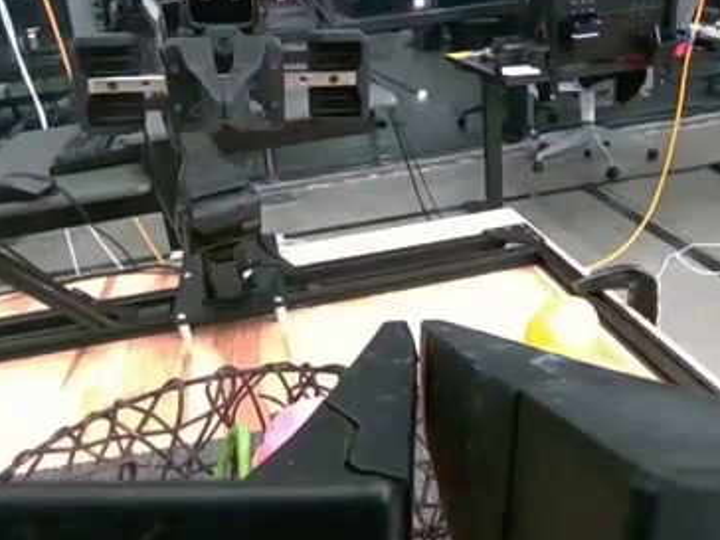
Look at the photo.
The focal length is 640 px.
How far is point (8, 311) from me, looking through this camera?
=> About 80.2 centimeters.
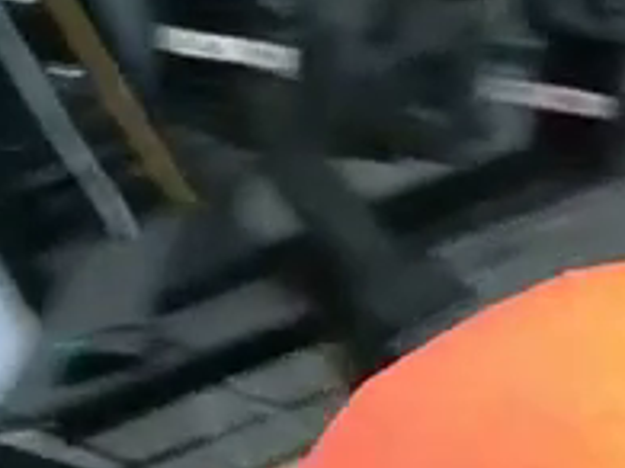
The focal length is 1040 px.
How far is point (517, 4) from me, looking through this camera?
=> About 42.3 centimeters.
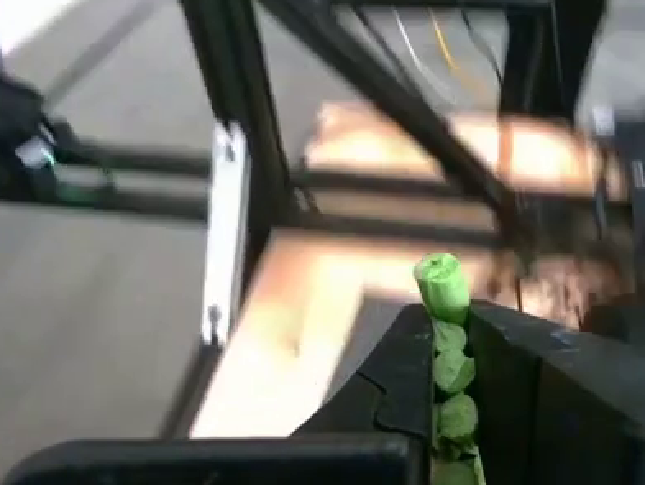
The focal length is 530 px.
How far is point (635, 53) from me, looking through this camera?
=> About 212.7 centimeters.
